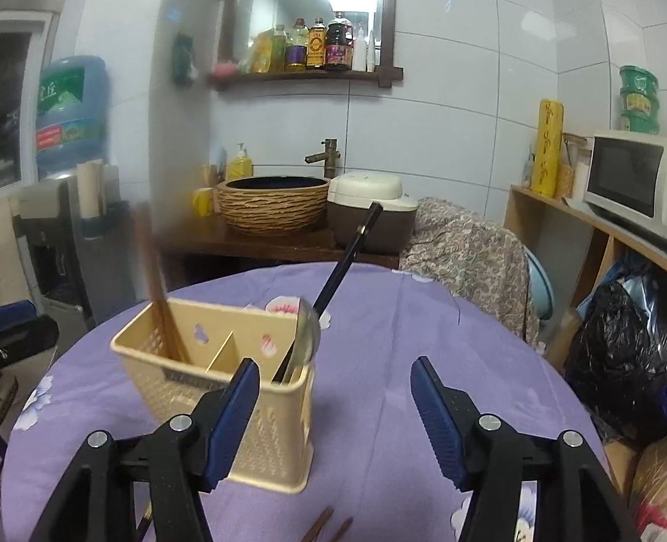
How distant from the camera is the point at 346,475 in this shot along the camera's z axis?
9.47 inches

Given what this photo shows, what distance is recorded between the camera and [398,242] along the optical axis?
0.77 m

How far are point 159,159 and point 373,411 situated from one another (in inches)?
39.47

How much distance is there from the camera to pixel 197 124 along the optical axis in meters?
1.04

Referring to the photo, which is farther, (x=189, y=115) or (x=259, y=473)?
(x=189, y=115)

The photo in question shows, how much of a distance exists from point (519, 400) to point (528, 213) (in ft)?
3.46

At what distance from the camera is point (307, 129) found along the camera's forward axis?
1.11 metres

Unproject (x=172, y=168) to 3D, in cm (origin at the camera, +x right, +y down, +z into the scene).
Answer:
(-58.0, -37.5, 95.1)

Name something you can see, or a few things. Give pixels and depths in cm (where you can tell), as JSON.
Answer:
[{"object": "black chopstick", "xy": [344, 261], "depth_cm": 20.5}, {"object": "black bag", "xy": [632, 351]}, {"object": "metal spoon", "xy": [305, 336], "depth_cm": 18.6}, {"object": "cream plastic utensil caddy", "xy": [254, 430]}]

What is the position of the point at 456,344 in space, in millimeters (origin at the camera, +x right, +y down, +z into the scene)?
(185, 109, 425)

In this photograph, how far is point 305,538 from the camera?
175 mm

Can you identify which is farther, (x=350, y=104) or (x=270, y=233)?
(x=350, y=104)

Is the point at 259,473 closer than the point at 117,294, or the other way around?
the point at 259,473

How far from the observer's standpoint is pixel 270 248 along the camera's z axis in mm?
809

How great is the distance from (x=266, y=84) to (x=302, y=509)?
1300mm

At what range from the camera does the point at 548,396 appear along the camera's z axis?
12.22 inches

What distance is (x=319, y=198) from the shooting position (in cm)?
86.5

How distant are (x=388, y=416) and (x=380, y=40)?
47.58 inches
